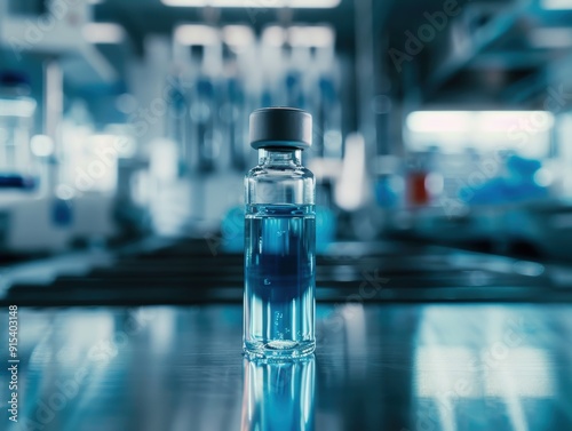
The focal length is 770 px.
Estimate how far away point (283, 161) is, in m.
0.181
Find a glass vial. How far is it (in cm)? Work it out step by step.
Location: (280, 238)
Opposite edges: (278, 357), (280, 108)
Apparent span = √((280 - 278)² + (357 - 108)²) = 249 px
Physical span ≈ 5.8 cm
Distance = focal length · physical span / apparent span = 770 · 5.8 / 249 = 17.9 cm
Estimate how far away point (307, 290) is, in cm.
18.0
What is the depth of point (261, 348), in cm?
17.8
